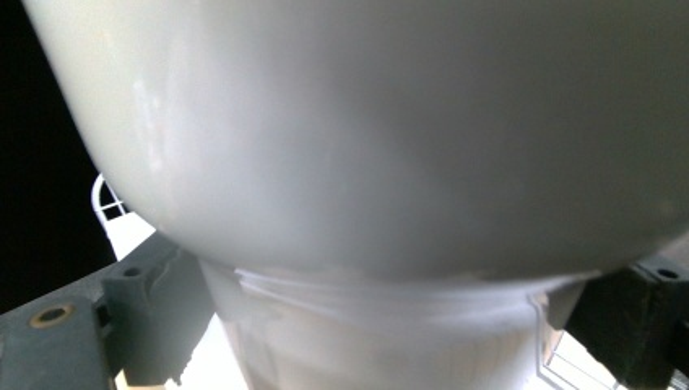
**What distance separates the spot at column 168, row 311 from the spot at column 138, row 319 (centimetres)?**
~0.5 centimetres.

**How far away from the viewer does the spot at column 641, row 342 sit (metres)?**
~0.065 metres.

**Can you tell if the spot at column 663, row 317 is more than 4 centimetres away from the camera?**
Yes.

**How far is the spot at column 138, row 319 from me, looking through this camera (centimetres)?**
~6.5 centimetres.

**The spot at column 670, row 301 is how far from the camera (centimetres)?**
~6.2 centimetres.

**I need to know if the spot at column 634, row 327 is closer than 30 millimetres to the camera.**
No.

